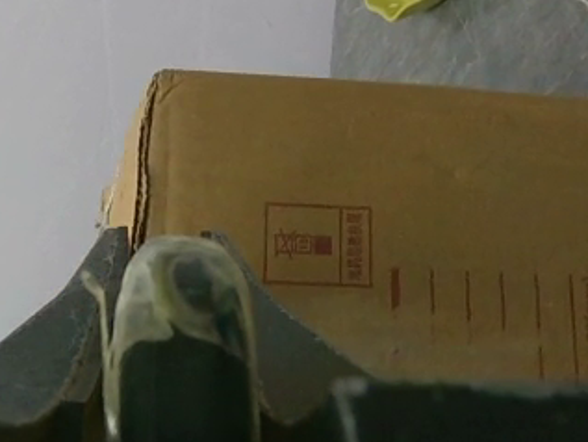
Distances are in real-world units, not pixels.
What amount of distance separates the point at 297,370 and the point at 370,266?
0.116m

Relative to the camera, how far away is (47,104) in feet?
2.253

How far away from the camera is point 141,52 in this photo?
2.341 feet

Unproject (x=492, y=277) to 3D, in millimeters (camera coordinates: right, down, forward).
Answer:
(51, 14, 204)

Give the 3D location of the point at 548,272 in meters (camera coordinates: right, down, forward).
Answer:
(0.067, 0.013, 0.209)

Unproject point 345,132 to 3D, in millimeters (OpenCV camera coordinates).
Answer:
(14, -24, 200)

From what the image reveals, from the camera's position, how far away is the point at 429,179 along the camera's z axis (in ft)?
0.667

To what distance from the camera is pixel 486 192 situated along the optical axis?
207 mm

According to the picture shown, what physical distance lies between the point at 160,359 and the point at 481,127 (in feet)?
0.522

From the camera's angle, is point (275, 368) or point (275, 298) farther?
point (275, 298)

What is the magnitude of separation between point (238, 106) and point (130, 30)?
22.10 inches

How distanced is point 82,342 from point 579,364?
159 mm

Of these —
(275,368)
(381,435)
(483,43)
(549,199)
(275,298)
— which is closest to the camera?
(381,435)

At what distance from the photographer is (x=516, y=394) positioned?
3.7cm

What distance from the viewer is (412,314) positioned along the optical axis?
7.81 inches

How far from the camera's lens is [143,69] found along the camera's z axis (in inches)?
28.12

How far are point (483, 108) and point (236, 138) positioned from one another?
2.78 inches

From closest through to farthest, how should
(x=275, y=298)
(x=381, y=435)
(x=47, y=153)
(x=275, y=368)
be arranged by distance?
(x=381, y=435) < (x=275, y=368) < (x=275, y=298) < (x=47, y=153)

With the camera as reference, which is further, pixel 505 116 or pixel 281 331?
pixel 505 116

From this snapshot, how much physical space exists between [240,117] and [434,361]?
0.081 m

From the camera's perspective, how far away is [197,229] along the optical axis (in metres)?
0.187

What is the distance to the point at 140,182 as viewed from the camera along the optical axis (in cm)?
18.6

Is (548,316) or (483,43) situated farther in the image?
(483,43)
